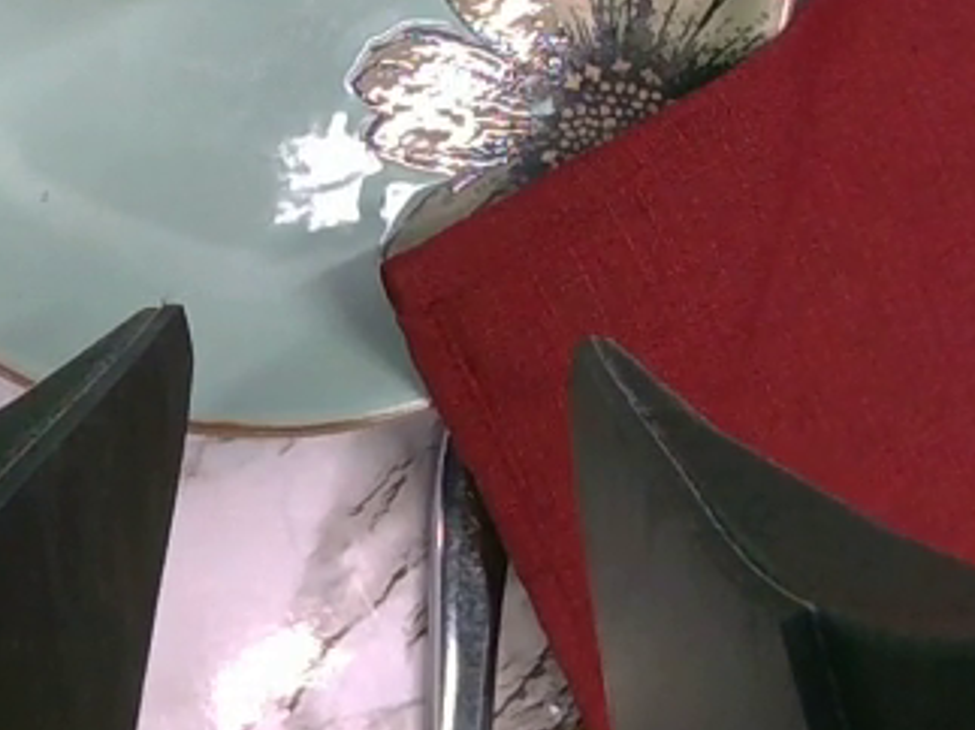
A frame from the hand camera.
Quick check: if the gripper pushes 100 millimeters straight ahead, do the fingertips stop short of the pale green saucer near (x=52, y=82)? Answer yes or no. No.
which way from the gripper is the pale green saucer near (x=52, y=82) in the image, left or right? Left.
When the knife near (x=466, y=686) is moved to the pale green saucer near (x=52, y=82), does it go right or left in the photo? Left.
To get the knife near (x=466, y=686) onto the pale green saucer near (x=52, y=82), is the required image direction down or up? Up.
